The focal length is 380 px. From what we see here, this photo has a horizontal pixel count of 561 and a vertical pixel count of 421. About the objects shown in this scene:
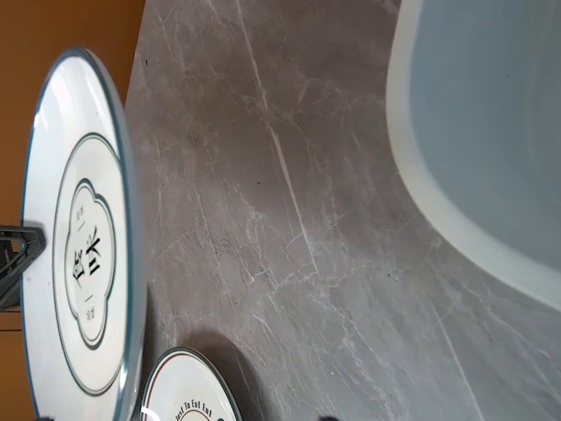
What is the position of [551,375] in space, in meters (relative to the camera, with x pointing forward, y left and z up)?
(0.200, -0.113, -0.068)

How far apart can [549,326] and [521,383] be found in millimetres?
27

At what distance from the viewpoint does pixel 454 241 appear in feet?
0.459

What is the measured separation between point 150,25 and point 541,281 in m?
0.618

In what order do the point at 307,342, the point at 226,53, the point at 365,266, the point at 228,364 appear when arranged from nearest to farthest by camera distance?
the point at 365,266 → the point at 307,342 → the point at 228,364 → the point at 226,53

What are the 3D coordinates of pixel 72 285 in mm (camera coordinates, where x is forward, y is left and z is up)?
(201, 123, -42)

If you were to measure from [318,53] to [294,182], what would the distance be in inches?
3.87

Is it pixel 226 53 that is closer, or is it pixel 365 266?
pixel 365 266

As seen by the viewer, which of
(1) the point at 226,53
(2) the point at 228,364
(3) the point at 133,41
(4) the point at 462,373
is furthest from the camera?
(3) the point at 133,41

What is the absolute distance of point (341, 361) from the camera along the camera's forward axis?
0.268 m

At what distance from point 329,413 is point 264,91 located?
0.255m

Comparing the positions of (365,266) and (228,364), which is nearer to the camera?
(365,266)

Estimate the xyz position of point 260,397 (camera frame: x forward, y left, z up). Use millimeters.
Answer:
(314, 19, -144)

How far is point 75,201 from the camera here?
19.7 centimetres

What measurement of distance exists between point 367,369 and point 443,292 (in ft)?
0.213

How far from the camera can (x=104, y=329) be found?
0.548 ft

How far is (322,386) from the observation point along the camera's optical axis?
275mm

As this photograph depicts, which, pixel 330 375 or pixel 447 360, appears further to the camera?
pixel 330 375

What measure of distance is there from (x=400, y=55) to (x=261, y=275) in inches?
8.26

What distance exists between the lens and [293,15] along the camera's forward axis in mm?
349

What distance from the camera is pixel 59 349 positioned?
0.210 m

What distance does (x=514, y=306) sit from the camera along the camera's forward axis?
212mm

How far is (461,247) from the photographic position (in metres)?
0.138
